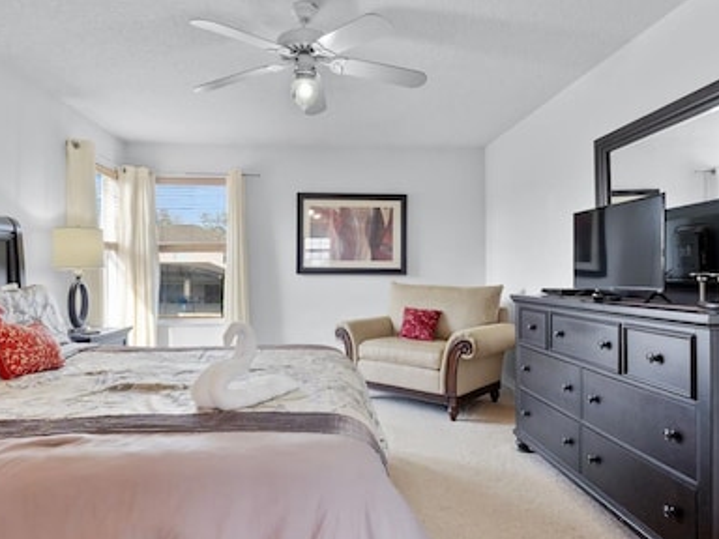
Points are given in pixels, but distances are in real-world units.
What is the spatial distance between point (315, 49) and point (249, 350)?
1608 mm

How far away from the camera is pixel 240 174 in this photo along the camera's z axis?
5101 mm

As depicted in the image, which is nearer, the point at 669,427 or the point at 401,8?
the point at 669,427

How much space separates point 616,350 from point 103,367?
2192mm

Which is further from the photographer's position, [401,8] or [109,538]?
[401,8]

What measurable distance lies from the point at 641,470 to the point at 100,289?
12.9 ft

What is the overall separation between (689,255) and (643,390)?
29.4 inches

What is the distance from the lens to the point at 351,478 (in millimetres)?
1143

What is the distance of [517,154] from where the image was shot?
15.2ft

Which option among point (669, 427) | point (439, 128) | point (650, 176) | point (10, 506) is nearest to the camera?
point (10, 506)

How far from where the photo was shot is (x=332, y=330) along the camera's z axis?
5.38 meters

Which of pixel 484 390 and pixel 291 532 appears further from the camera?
pixel 484 390

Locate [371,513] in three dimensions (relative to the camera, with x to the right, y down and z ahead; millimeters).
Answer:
(24, 539, 1125)

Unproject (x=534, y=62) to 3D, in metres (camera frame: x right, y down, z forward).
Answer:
(1.09, -1.31, 3.23)

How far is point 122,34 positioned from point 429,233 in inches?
141

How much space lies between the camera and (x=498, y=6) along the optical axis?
8.22ft

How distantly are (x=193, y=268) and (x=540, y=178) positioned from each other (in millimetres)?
3449

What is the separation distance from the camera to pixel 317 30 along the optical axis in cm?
253

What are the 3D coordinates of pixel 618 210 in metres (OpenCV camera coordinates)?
(1.34, -0.31, 2.70)

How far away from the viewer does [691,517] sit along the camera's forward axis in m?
1.83

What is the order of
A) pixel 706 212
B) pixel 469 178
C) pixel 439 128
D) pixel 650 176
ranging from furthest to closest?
pixel 469 178 > pixel 439 128 > pixel 650 176 > pixel 706 212

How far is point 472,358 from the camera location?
13.0 ft

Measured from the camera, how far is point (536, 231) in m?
4.29
